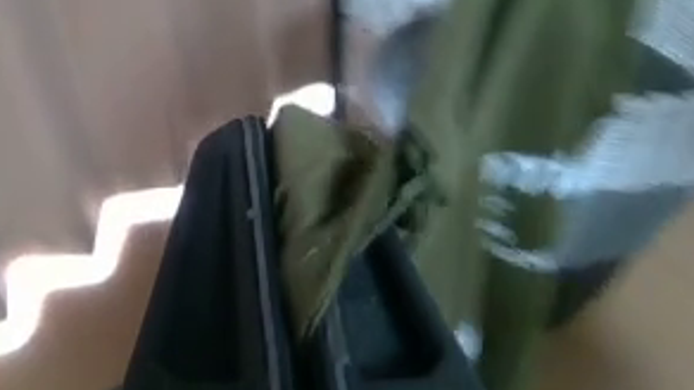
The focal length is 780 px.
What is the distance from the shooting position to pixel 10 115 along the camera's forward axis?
910mm

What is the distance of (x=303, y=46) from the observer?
1313 mm

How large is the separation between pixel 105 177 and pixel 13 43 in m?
0.30

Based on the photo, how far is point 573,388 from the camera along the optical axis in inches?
44.71

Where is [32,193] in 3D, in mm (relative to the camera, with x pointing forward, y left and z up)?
(1014, 434, 3)

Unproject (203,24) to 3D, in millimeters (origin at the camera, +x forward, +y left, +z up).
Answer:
(1103, 210, 249)

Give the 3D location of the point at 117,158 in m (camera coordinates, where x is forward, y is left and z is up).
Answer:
(1.114, 0.342, 0.057)

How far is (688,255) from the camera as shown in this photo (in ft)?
4.24

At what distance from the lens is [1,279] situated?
105.4 cm

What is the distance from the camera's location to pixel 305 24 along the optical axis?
4.232 ft

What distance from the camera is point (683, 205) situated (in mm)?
962

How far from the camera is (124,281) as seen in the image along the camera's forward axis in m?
1.20

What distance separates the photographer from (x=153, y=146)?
1160 millimetres
